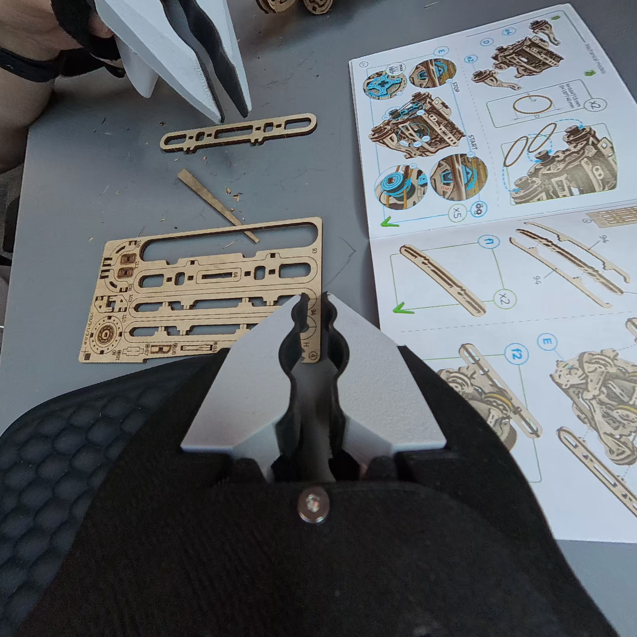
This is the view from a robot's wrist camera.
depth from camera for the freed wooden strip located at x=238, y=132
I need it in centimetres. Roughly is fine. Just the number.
21

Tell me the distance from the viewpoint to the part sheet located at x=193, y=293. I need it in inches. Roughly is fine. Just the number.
7

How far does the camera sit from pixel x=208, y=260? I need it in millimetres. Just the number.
177

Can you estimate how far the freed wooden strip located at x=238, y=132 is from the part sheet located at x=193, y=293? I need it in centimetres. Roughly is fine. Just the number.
13

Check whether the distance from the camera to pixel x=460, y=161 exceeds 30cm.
no

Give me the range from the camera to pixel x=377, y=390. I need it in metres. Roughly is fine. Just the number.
0.08

